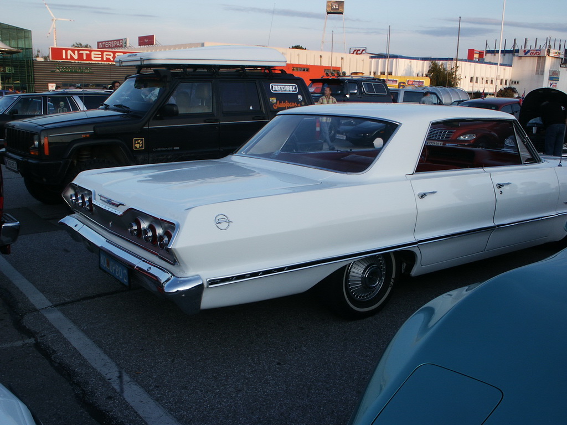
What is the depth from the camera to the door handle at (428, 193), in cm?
390.1
